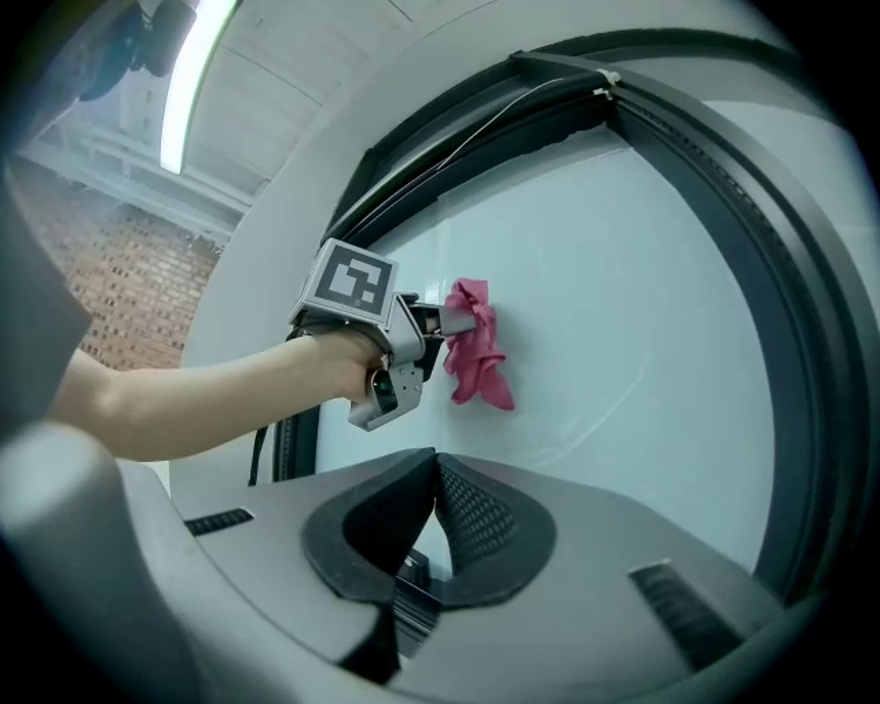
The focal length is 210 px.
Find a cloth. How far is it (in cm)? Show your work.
Location: (477, 362)
Edges: (448, 351), (497, 341)
Span in pixels = √((497 − 448)² + (351 − 341)²) = 50 px
Real span ≈ 6.1 cm
Depth = focal length × real span / span in pixels = 210 × 6.1 / 50 = 25.6 cm
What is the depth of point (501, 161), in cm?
34.5
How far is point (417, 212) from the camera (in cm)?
48.0
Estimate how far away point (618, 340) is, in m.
0.177
